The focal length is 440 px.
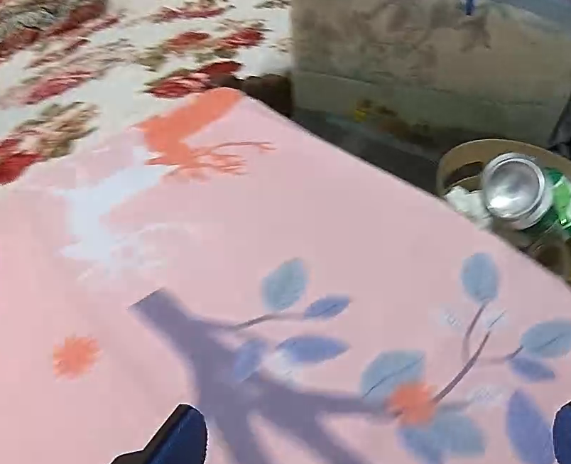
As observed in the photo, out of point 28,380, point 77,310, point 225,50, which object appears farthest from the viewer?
point 225,50

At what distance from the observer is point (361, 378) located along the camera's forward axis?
226mm

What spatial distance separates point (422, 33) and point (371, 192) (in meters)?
0.277

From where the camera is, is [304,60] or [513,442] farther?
[304,60]

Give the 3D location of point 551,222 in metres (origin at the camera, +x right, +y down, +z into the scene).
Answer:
(0.202, -0.012, 0.291)

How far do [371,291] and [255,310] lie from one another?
75mm

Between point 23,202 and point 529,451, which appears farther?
point 23,202

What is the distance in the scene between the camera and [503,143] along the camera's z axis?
0.443 m

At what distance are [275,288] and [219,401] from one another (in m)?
0.085

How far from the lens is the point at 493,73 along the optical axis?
470 millimetres

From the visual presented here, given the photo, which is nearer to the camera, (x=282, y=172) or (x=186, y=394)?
(x=186, y=394)

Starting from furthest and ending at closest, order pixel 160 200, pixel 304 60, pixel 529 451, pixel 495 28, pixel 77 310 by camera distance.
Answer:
pixel 304 60
pixel 495 28
pixel 160 200
pixel 77 310
pixel 529 451

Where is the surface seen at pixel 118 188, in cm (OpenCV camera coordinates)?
(-15.6, -4.3, 38.3)

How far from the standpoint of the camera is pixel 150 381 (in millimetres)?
229

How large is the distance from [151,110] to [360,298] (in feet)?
1.642

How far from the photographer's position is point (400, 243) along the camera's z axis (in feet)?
1.000

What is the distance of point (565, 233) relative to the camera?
0.991 ft

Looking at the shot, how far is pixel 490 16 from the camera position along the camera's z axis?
1.393 ft

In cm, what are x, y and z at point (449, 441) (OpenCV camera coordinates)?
(8.1, 10.8, 19.4)

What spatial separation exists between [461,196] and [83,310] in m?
0.314

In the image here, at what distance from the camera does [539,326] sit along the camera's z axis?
9.61 inches

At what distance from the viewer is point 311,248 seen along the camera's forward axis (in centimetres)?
30.5

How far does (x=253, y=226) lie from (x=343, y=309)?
0.333 ft
